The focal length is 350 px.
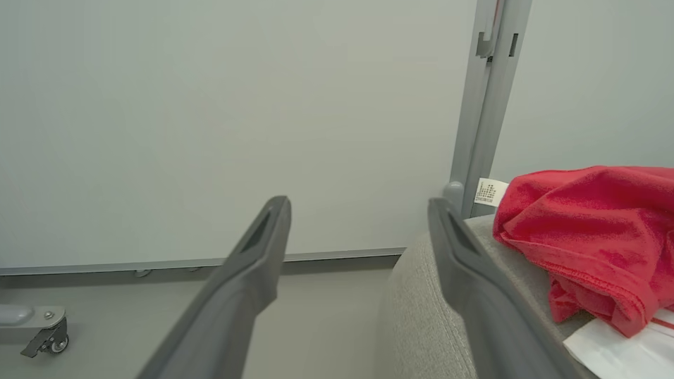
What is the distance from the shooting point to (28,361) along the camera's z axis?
620mm

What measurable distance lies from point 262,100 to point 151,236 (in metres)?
0.363

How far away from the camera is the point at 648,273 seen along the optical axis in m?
0.197

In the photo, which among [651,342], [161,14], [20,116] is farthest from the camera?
[20,116]

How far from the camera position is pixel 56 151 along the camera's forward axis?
1.908 ft

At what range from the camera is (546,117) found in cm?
59.6

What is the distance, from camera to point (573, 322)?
0.249 m

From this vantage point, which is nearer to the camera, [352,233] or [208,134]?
[208,134]

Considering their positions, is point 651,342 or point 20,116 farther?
point 20,116

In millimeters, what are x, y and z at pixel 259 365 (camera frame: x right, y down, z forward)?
(-134, 306, 606)

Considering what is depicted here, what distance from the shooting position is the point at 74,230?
0.668m

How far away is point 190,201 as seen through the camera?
64.8 centimetres

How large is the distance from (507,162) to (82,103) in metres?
0.736

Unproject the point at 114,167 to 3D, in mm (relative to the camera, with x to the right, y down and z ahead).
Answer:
(-386, -38, 603)

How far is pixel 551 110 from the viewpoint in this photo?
0.588 meters

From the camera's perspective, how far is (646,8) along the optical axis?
0.504 m

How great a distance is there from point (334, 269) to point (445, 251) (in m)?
0.728

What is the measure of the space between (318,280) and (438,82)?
477 mm

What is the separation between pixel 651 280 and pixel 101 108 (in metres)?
0.690

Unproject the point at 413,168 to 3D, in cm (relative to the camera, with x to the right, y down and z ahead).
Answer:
(14.2, -3.8, 63.7)

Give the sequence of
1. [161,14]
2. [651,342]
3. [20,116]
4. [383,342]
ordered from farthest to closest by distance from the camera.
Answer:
[20,116] → [161,14] → [383,342] → [651,342]

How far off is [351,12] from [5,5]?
483 mm
